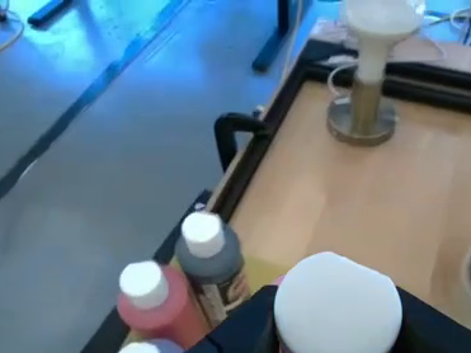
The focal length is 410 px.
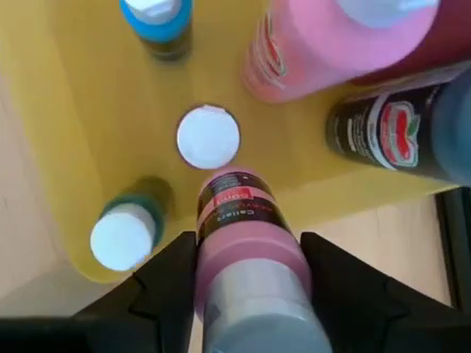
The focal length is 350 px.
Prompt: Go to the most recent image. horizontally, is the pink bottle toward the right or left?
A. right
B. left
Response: A

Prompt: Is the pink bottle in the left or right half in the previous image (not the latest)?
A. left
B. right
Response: A

